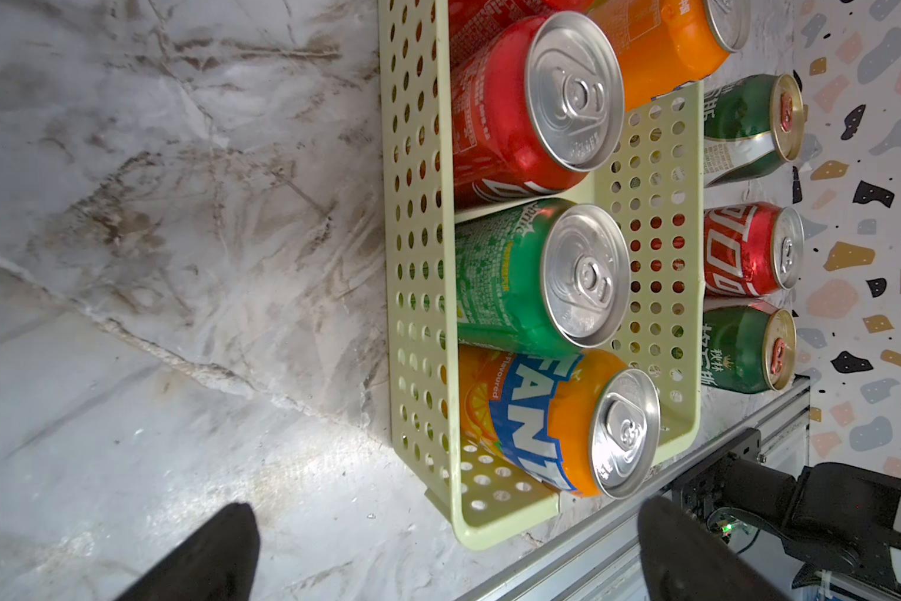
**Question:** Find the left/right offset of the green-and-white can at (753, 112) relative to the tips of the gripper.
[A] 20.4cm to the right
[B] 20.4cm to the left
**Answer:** A

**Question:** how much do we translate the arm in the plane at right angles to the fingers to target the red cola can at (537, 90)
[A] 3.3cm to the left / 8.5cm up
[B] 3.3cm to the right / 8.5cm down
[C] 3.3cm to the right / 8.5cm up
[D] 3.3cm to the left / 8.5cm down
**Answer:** C

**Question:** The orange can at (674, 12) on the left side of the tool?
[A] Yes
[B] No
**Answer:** B

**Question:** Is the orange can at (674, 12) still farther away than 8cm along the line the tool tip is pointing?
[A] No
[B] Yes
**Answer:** B

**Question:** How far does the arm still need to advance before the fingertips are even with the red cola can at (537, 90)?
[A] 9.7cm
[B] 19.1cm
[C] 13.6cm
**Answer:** A

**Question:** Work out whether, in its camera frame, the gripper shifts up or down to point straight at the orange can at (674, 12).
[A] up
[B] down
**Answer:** A

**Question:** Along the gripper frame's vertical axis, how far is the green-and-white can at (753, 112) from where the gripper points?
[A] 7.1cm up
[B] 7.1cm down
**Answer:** A

